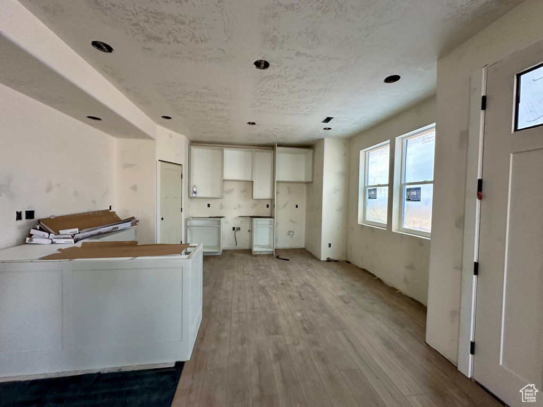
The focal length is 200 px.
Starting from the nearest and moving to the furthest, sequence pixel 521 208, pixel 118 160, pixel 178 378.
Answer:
1. pixel 521 208
2. pixel 178 378
3. pixel 118 160

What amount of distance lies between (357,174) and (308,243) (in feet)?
6.94

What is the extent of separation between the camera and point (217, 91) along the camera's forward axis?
93.3 inches

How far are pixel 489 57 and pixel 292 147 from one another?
3781mm

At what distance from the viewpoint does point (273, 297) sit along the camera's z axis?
110 inches

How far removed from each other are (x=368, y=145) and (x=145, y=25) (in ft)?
11.6

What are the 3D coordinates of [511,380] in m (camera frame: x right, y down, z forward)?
(1.56, 1.15, 1.31)

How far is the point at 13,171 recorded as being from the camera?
1897 mm

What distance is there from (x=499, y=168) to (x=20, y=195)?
4.06m

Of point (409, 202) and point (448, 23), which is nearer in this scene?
point (448, 23)

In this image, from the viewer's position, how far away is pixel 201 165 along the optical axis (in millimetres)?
4824

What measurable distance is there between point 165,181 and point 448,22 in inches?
160

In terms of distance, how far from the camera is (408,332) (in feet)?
6.85

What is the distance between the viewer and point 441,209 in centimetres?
177

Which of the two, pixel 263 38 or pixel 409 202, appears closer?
pixel 263 38

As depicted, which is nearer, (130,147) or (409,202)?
(409,202)

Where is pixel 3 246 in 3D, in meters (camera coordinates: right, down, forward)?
(-2.42, 0.39, 1.83)

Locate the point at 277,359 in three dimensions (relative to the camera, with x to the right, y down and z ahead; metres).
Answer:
(0.05, 1.32, 1.72)

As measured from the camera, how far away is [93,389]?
1.42 meters

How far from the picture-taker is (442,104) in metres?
1.78

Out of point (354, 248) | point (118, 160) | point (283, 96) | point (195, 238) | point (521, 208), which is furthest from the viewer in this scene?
point (195, 238)

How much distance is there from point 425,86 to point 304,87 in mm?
1330

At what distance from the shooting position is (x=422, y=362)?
1705 millimetres
